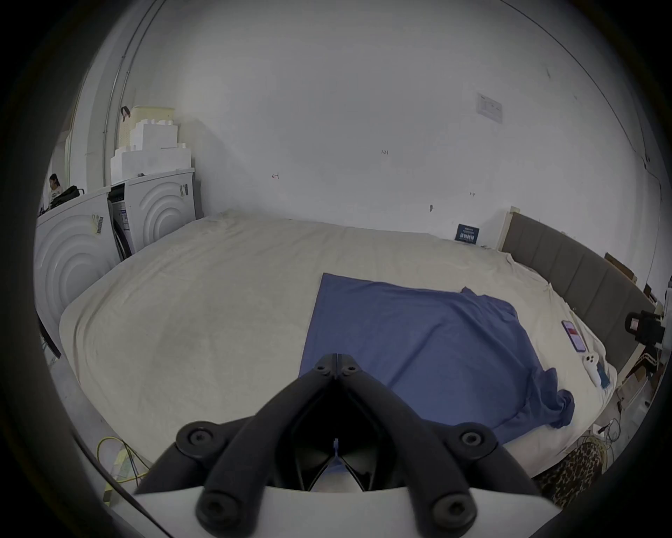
Could you check which is nearer to the camera, the spot at pixel column 407, row 315 or the spot at pixel column 405, row 385? -> spot at pixel column 405, row 385
Say how far the spot at pixel column 495, row 219 is from the spot at pixel column 407, row 315. Measure in mm. Leave out the unit. -> 1191
What's the range from the camera to the spot at pixel column 267, row 286? Measure in mm. Leave out the unit. -> 502
Compute the depth of the spot at pixel column 346, row 159 in camera coordinates. Measure in mm. Leave out the unit. -> 1026
Distance of the spot at pixel column 495, row 219 from the lens? Measure in mm. Leave out the unit. -> 1051
